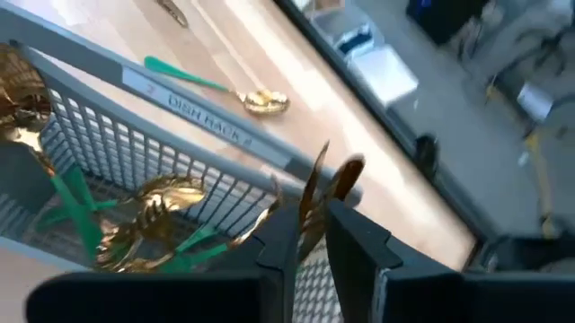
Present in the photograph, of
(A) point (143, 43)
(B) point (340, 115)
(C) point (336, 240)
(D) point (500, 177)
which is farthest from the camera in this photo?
(D) point (500, 177)

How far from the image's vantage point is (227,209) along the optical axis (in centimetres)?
25.9

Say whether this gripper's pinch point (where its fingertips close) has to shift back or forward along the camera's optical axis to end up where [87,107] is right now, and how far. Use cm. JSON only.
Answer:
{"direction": "forward", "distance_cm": 7.6}

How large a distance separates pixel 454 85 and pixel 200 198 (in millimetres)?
2791

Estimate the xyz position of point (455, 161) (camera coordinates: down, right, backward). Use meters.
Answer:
(0.005, 1.190, -2.039)

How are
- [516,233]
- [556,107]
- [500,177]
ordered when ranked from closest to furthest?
1. [516,233]
2. [500,177]
3. [556,107]

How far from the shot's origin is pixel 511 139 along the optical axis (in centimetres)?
247.6

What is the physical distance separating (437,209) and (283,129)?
0.977ft

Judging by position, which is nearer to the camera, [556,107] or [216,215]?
[216,215]

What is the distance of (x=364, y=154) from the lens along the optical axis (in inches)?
18.87

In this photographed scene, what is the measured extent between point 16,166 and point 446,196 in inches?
21.73

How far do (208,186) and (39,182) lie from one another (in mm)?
141

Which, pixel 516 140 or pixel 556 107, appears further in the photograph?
pixel 556 107

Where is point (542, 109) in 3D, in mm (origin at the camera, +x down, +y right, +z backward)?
(-486, 2424, -2746)

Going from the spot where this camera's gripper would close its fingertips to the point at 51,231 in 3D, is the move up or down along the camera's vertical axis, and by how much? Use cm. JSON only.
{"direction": "down", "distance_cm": 4.6}

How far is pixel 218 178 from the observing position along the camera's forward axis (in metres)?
0.214

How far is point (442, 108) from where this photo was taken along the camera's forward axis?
7.392 ft

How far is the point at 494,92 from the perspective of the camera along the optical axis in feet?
8.893

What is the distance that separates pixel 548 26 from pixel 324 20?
280.0 centimetres

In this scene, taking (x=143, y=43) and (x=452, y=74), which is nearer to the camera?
(x=143, y=43)

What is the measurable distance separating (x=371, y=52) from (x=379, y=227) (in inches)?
69.08

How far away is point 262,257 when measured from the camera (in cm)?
6.2

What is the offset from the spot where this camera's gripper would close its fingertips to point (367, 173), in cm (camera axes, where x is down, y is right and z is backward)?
(0.2, 11.8, -35.5)

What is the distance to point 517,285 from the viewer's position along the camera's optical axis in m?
0.034

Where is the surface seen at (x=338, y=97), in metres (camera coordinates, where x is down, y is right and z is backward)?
(-0.110, 0.091, -0.511)

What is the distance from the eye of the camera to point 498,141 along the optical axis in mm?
2379

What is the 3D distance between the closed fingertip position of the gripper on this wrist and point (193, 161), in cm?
12.5
